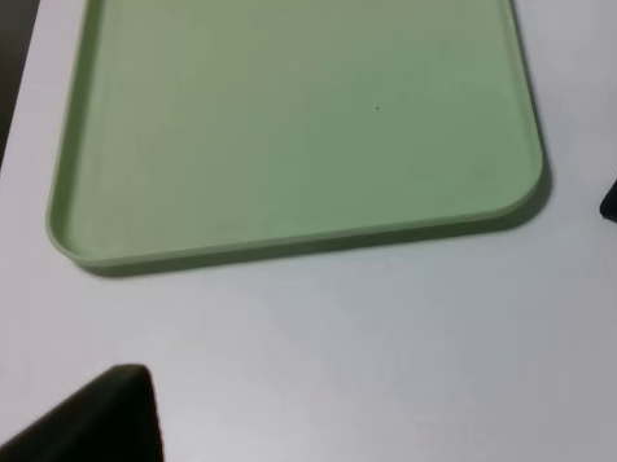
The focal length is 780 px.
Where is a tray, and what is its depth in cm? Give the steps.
Location: (300, 74)
Opposite edges: (73, 86), (528, 86)
Span in pixels = 528 − 73 = 455 px
True span ≈ 26.6 cm
Distance = focal length × true span ÷ span in pixels = 780 × 26.6 ÷ 455 = 45.6 cm
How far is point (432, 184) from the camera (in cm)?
41.9
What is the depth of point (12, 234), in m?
0.426
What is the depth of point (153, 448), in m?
0.095
